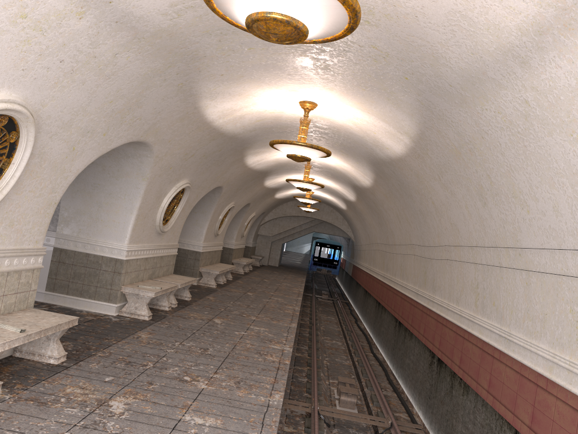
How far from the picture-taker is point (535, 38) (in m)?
3.40

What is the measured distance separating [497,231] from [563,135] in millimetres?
2318

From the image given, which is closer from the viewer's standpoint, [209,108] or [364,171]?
[209,108]

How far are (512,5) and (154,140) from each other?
543cm

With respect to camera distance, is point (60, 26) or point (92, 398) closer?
point (60, 26)

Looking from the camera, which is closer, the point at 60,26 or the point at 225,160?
the point at 60,26

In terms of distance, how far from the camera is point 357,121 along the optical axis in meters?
8.21

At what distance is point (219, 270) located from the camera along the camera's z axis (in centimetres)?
1480

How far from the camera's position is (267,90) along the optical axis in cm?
738

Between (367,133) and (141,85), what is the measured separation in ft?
13.6

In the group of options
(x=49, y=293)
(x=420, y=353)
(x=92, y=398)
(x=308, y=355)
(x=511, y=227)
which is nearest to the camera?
(x=92, y=398)

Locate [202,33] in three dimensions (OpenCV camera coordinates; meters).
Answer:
(-0.89, -1.90, 5.18)

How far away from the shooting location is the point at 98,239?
28.6 feet

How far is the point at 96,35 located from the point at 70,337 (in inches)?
166

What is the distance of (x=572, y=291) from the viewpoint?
444 cm

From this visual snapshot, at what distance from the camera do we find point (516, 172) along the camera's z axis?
4953mm

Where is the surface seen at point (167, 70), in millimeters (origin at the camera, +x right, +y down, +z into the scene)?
(-1397, -1683, 5750)

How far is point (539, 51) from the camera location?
3481 millimetres

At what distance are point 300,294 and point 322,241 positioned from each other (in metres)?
19.8

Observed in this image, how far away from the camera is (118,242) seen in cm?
872

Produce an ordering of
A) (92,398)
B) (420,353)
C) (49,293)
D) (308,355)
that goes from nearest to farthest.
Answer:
(92,398), (49,293), (420,353), (308,355)

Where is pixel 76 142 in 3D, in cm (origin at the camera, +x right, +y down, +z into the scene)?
(-242, -85, 571)

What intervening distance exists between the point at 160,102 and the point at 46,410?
151 inches
